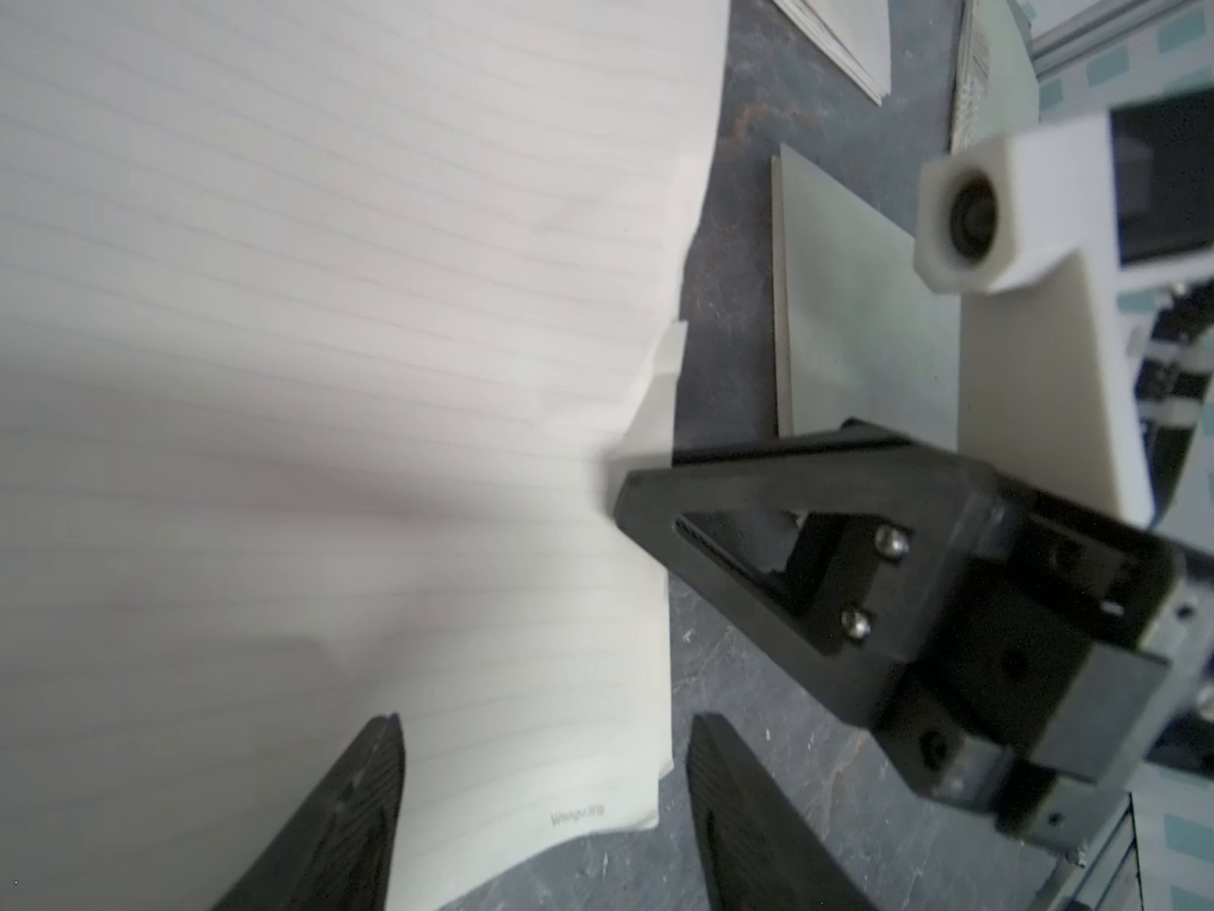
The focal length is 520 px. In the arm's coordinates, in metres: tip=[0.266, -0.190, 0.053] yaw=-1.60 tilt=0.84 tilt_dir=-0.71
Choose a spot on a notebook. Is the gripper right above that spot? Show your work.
Notebook: at (229, 281)
Spot straight below the gripper: (441, 697)
Error right in the image ≈ -0.052 m
Error up in the image ≈ 0.084 m
Image right, in the arm's axes = (cos(yaw), sin(yaw)) = (cos(-1.60), sin(-1.60)) = (-0.029, -1.000)
Image up, in the arm's axes = (-sin(yaw), cos(yaw)) = (1.000, -0.029)
Move = error right × image right + error up × image up = -0.052 × (-0.029, -1.000) + 0.084 × (1.000, -0.029) = (0.086, 0.050) m
Target = tip + move = (0.266, -0.190) + (0.086, 0.050) = (0.352, -0.140) m
Length of the move = √(0.086² + 0.050²) = 0.099 m
Lined up (within 0.02 m)? 0.099 ≥ 0.02, so no
